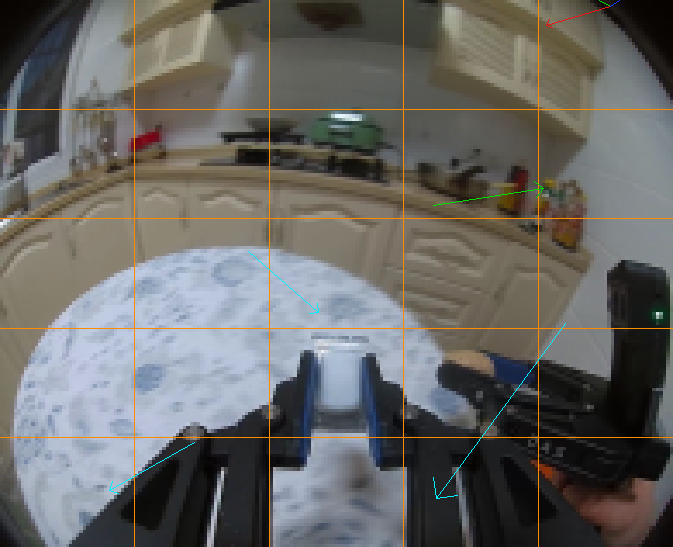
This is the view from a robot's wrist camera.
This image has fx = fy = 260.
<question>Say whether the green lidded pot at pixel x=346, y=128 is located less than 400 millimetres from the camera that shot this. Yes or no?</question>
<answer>No</answer>
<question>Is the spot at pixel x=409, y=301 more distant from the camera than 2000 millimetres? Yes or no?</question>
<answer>No</answer>
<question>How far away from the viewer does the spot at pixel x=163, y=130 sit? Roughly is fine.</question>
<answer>1246 millimetres</answer>
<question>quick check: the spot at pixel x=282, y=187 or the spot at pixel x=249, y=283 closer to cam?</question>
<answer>The spot at pixel x=249, y=283</answer>
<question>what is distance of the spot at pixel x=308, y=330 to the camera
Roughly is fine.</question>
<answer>338 millimetres</answer>
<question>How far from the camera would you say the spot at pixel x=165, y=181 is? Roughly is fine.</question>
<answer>896 millimetres</answer>
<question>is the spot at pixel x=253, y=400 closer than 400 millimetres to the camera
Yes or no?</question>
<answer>Yes</answer>
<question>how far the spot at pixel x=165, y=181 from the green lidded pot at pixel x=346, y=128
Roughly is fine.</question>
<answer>803 millimetres</answer>
